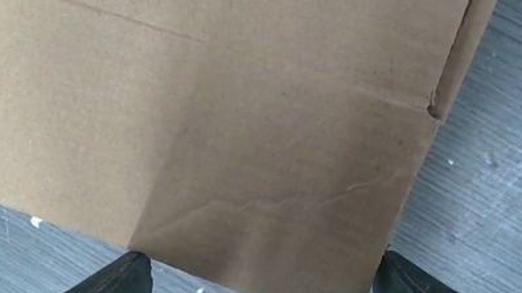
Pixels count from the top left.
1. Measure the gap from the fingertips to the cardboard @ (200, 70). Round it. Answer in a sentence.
Measured at the fingertips, my distance to the cardboard @ (200, 70) is 6 centimeters.
